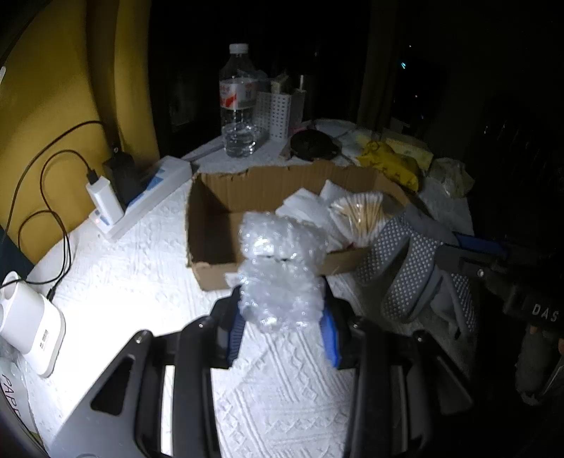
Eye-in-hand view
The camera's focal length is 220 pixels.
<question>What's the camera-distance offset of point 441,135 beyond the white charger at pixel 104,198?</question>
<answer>About 1288 millimetres.</answer>
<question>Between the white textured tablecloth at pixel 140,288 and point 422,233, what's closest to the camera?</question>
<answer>Point 422,233.</answer>
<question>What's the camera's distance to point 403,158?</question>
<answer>About 368 millimetres.</answer>
